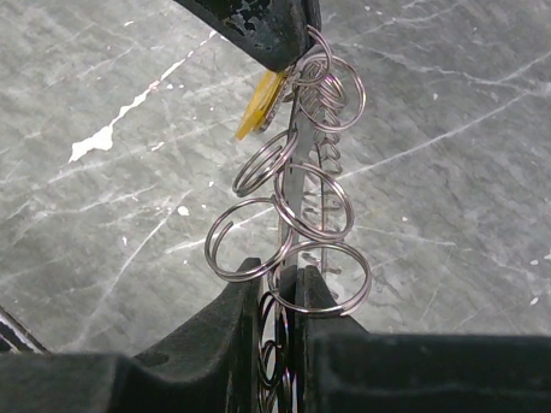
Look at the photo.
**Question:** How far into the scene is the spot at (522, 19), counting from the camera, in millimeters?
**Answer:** 411 mm

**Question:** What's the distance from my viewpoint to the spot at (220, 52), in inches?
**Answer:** 14.8 in

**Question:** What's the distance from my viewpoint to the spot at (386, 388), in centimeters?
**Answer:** 3.3 cm

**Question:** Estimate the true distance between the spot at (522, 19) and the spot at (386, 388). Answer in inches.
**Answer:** 18.5 in

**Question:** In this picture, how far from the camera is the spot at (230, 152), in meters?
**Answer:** 0.367 m

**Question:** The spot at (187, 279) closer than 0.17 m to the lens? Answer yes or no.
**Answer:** no

